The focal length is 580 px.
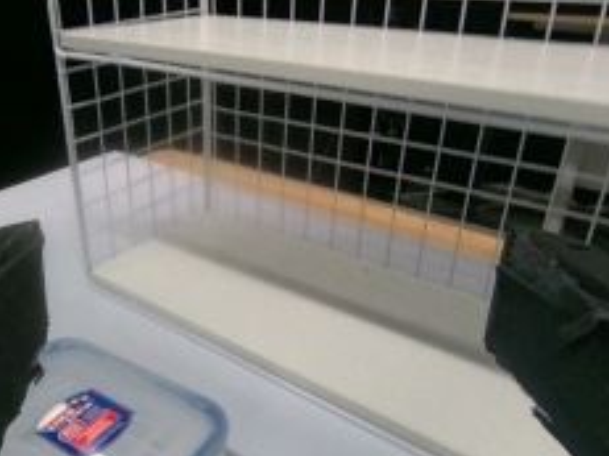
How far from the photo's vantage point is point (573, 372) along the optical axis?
8.4cm

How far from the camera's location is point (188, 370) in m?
0.369

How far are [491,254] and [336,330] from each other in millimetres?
185

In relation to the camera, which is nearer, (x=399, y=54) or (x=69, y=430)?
(x=69, y=430)

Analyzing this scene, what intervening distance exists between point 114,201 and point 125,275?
0.583ft

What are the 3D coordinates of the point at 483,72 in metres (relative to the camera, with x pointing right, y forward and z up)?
(0.082, 0.286, 0.073)

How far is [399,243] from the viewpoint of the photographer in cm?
52.1

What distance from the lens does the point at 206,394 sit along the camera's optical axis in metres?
0.351

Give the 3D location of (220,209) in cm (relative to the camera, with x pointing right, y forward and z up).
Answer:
(-8.5, 56.5, 1.8)

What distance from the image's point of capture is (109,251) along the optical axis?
49.9 centimetres

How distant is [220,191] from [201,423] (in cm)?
35.6

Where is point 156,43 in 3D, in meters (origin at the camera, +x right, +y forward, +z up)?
(-0.092, 0.346, 0.115)

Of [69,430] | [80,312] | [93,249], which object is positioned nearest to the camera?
[69,430]

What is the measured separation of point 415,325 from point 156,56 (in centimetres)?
24.9

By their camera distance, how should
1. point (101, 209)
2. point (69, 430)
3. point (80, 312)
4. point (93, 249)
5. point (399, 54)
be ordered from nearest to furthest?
point (69, 430)
point (399, 54)
point (80, 312)
point (93, 249)
point (101, 209)

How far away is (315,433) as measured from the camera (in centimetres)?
33.1

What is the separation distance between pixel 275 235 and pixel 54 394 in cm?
28.0

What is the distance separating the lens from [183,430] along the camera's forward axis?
10.10 inches

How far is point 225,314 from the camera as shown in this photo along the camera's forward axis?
41.0 centimetres

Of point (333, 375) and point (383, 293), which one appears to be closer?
point (333, 375)

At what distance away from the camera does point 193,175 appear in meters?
0.666

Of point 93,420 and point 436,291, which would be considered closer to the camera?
point 93,420

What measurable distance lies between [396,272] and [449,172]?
0.379 feet
